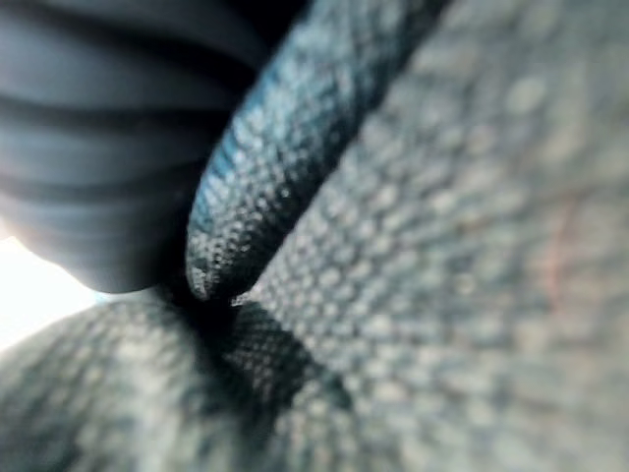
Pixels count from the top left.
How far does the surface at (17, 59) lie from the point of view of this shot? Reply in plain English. That's 3.7 cm.
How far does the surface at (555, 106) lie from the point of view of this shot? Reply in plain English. That's 3.3 cm.
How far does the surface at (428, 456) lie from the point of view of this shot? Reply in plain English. That's 3.4 cm.
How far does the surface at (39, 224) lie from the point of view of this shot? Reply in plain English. That's 5.8 cm.
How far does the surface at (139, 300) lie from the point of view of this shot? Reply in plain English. That's 7.4 cm.
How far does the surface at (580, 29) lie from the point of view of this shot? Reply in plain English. That's 4.3 cm.
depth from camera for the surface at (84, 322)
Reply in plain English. About 5.8 cm.
